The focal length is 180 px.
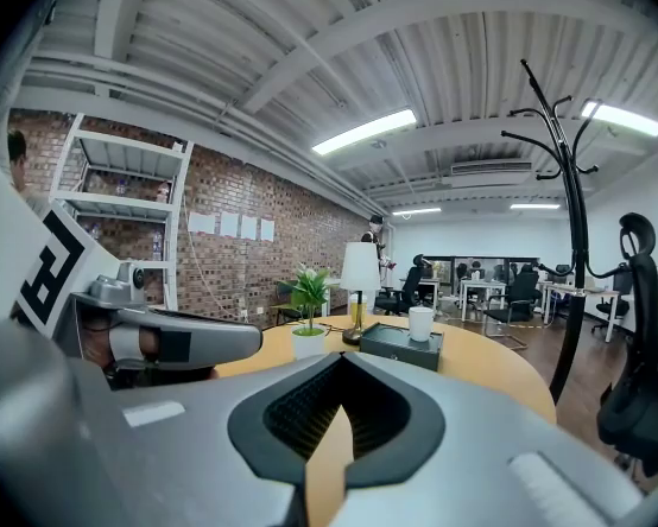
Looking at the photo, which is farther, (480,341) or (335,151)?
(335,151)

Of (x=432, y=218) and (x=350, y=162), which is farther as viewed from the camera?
(x=432, y=218)

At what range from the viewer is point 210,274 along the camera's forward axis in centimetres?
190.4

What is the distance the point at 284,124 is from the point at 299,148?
465 millimetres

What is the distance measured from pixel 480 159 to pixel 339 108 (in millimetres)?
2489

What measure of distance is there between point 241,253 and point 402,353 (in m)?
2.22

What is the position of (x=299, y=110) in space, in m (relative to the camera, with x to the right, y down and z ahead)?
(-0.397, -1.909, 1.881)

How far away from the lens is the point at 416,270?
2460 mm

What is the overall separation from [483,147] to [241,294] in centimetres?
412.0

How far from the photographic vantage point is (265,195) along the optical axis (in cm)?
242.3

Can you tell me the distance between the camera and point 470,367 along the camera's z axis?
1.289 feet

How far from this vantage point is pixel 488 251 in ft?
11.92

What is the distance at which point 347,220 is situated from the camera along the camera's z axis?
4.06m

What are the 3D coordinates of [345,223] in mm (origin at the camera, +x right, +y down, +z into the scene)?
(352, -895, 3989)

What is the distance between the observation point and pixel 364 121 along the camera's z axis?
4.690ft

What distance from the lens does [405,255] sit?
4.99 m

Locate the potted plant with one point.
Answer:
[308,323]
